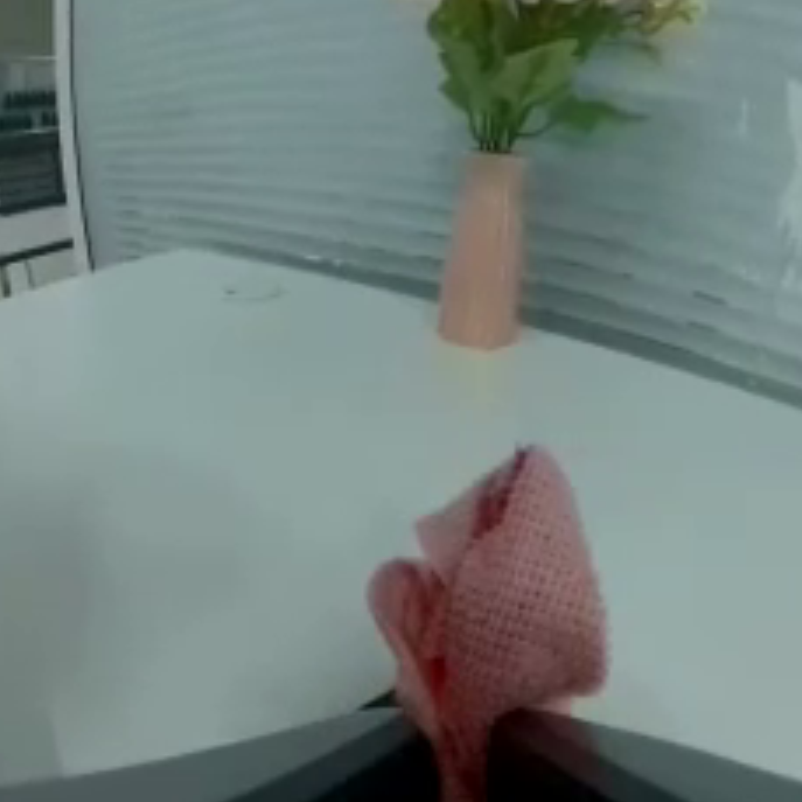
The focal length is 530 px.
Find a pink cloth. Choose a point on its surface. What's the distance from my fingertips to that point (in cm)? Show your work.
Where the fingertips would meet: pixel (431, 700), depth ≈ 10.7 cm
Pink cloth: pixel (495, 628), depth ≈ 10.0 cm
Ahead = object depth - fingertip depth = 10.0 - 10.7 = -0.7 cm
Right of the fingertips ≈ 1.3 cm
Down from the fingertips ≈ -1.8 cm
Distance = √(ahead² + right² + down²) = √((-0.7)² + 1.3² + (-1.8)²) = 2.3 cm
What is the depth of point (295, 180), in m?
0.459
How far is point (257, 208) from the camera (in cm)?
49.5
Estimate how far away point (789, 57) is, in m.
0.245
